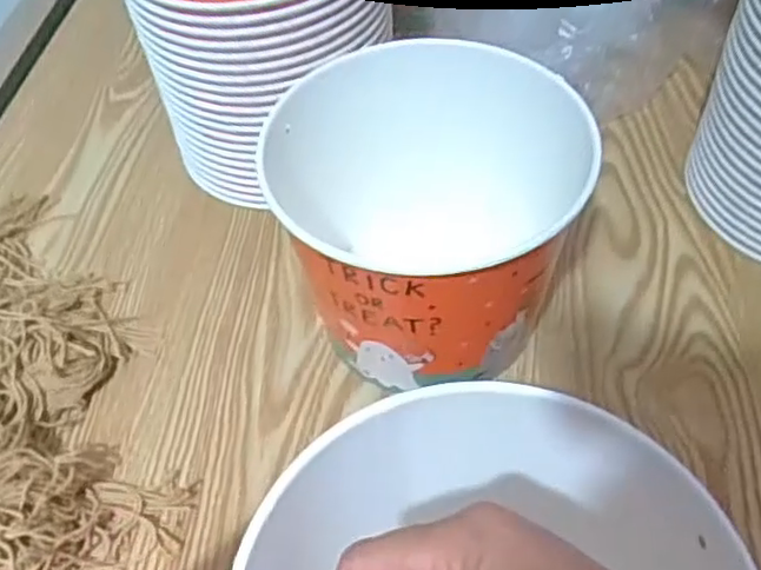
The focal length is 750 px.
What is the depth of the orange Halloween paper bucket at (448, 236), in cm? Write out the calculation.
Opposite edges: (413, 39), (413, 389)
Physical size ≈ 19.1 cm
Size in the image = 389 − 39 = 350 px
Depth = focal length × physical size / size in the image = 750 × 19.1 / 350 = 40.9 cm
